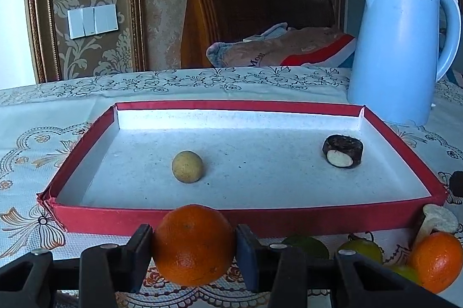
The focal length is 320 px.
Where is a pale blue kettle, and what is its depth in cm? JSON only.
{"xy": [396, 72], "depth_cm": 37.6}
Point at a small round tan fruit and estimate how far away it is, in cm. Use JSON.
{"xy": [188, 165], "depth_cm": 27.2}
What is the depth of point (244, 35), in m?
1.354
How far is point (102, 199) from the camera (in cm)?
26.3
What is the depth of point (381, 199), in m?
0.249
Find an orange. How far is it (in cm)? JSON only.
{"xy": [192, 240], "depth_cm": 13.2}
